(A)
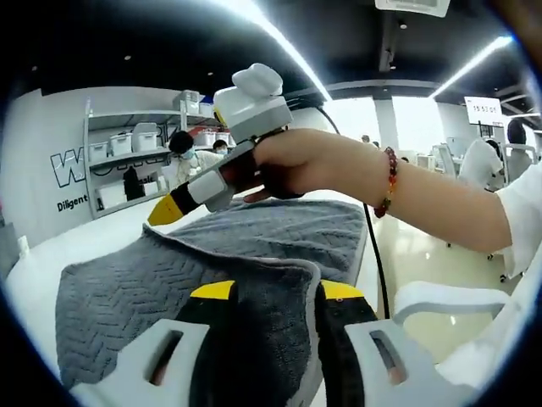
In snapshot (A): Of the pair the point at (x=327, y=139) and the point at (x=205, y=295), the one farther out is the point at (x=327, y=139).
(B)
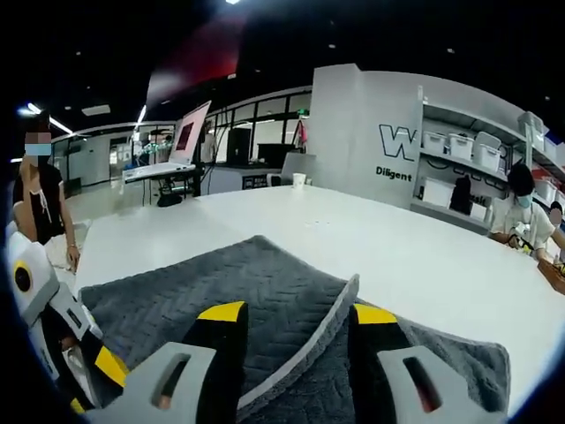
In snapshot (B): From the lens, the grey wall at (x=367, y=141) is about 216 cm away.
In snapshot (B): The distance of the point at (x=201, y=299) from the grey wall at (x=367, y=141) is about 252 cm.
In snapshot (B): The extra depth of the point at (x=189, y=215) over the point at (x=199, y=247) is 18 cm.
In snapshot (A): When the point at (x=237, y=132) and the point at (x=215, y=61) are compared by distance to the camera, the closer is the point at (x=237, y=132).
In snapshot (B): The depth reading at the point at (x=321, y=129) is 252 cm.
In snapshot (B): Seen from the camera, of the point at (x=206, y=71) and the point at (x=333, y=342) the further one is the point at (x=206, y=71).
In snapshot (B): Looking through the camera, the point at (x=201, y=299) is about 21 cm away.
